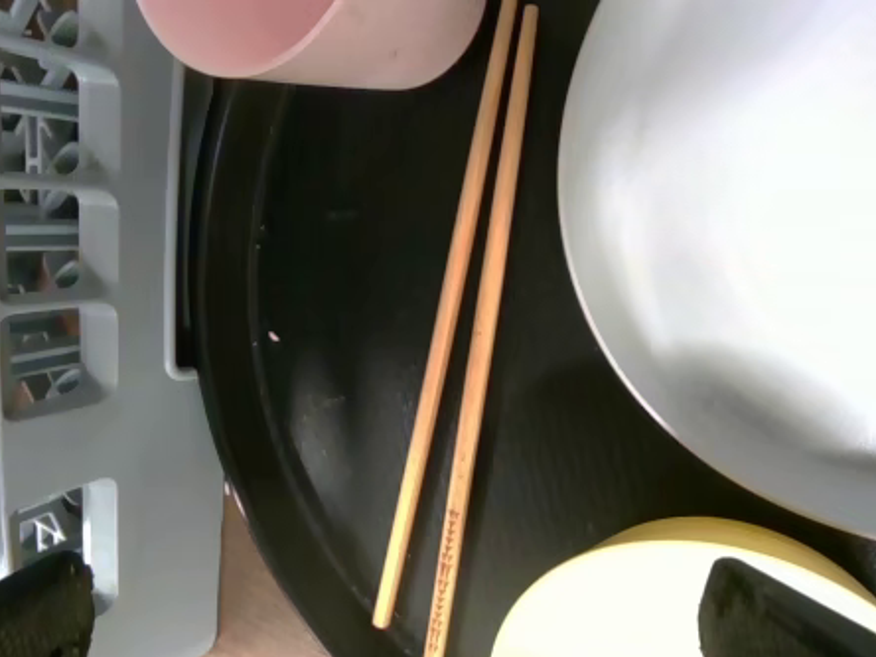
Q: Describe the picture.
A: A wrist-camera view shows two wooden sticks on a round black tray with a pink cup, a large white bowl and a yellow dish, beside a grey plastic rack or basket.
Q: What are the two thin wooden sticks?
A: They look like a pair of wooden chopsticks.
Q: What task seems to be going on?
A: The gripper seems to be handling or sorting tableware on a black tray, next to a grey rack.
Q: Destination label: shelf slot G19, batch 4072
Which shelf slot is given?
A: Slot G19
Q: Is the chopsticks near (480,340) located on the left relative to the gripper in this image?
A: no
